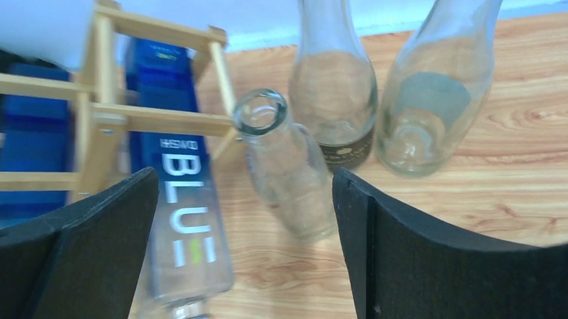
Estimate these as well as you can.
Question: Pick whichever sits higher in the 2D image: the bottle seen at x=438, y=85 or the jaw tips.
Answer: the bottle seen at x=438, y=85

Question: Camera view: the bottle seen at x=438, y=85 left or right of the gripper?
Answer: right

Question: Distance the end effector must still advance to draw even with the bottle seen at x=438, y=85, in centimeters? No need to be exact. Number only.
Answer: 11

